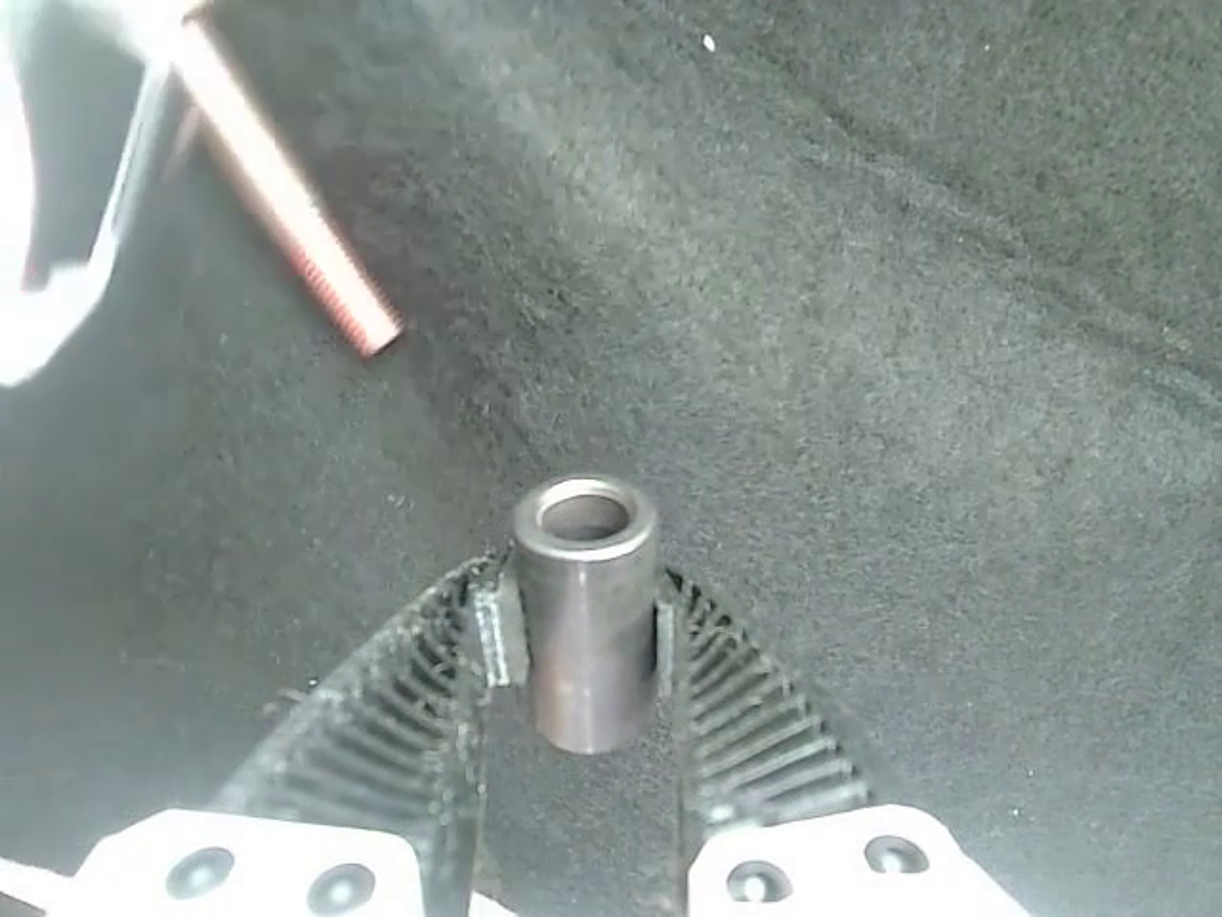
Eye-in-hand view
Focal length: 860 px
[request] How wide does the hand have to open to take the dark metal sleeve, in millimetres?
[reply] 18 millimetres.
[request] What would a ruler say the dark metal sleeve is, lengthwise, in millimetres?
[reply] 42 millimetres.
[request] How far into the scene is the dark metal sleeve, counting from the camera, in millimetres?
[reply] 114 millimetres.
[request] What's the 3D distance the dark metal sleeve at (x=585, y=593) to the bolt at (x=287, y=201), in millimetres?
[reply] 115 millimetres.
